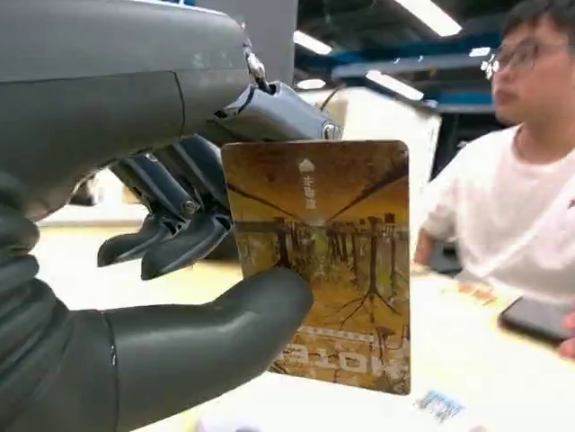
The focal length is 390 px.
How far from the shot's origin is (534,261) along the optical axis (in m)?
0.586

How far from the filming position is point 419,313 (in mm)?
403

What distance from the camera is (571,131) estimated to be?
549 millimetres

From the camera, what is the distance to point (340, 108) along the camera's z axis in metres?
0.513

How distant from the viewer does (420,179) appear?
0.588m

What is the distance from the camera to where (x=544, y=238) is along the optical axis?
0.572 m

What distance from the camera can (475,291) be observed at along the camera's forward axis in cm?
52.0
